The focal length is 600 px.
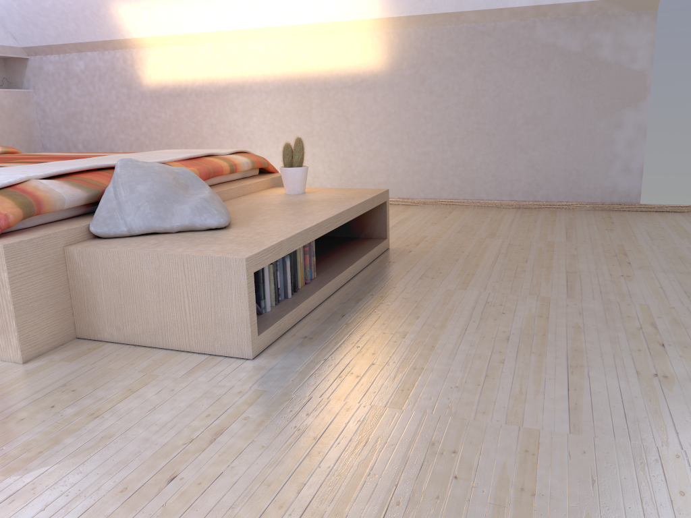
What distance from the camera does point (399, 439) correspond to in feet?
4.26

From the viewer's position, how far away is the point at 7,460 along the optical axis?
49.6 inches

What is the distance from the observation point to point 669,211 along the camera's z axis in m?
3.86

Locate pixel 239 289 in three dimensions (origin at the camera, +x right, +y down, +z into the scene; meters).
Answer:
(-0.30, 0.08, 1.69)

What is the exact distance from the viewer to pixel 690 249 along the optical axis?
290 centimetres

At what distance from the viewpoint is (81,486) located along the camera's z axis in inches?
45.8

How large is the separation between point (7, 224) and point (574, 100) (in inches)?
135

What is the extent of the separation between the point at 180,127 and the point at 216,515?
4327 millimetres

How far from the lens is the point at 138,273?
5.91 feet

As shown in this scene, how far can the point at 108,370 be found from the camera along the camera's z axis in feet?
5.56

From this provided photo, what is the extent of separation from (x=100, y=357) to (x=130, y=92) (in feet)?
12.5

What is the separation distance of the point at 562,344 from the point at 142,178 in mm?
1524

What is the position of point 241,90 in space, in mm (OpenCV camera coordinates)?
(-811, -1318, 4685)

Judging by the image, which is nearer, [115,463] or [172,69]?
[115,463]

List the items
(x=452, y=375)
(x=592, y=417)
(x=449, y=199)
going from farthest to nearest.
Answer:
(x=449, y=199) > (x=452, y=375) > (x=592, y=417)

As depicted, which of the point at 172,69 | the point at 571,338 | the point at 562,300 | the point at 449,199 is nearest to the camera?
the point at 571,338

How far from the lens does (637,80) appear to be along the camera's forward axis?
12.4 ft

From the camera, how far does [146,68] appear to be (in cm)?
492

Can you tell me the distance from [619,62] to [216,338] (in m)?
3.27

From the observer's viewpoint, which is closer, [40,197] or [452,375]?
[452,375]

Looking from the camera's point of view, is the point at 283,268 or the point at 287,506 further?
the point at 283,268

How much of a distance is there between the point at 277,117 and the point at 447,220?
1672 millimetres

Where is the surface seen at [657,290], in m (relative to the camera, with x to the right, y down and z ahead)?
(1.19, 0.12, 2.28)
